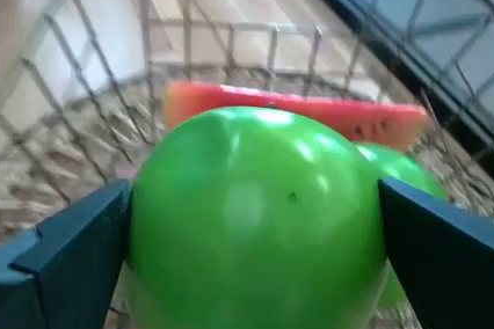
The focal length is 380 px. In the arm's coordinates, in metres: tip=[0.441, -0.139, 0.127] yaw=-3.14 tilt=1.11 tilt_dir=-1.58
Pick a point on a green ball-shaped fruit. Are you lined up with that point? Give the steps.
Green ball-shaped fruit: at (256, 258)
Spot straight below the gripper: (265, 202)
Error right in the picture ~ -0.005 m
Error up in the picture ~ -0.025 m
Picture right, in the arm's axes = (cos(yaw), sin(yaw)) = (cos(-3.14), sin(-3.14)) = (-1.000, -0.002)
Picture up, in the arm's axes = (-sin(yaw), cos(yaw)) = (0.002, -1.000)
Move = error right * picture right + error up * picture up = -0.005 * (-1.000, -0.002) + (-0.025) * (0.002, -1.000) = (0.005, 0.025) m
Target = tip + move = (0.441, -0.139) + (0.005, 0.025) = (0.446, -0.114) m
Length of the move = sqrt(0.005**2 + 0.025**2) = 0.025 m
Lined up (within 0.02 m)? 0.025 >= 0.02, so no
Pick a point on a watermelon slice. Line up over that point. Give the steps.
Watermelon slice: at (385, 124)
Spot straight below the gripper: (265, 202)
Error right in the picture ~ 0.068 m
Error up in the picture ~ 0.072 m
Picture right, in the arm's axes = (cos(yaw), sin(yaw)) = (cos(-3.14), sin(-3.14)) = (-1.000, -0.002)
Picture up, in the arm's axes = (-sin(yaw), cos(yaw)) = (0.002, -1.000)
Move = error right * picture right + error up * picture up = 0.068 * (-1.000, -0.002) + 0.072 * (0.002, -1.000) = (-0.068, -0.072) m
Target = tip + move = (0.441, -0.139) + (-0.068, -0.072) = (0.373, -0.211) m
Length of the move = sqrt((-0.068)**2 + (-0.072)**2) = 0.099 m
Lined up to begin with (within 0.02 m)? 0.099 >= 0.02, so no
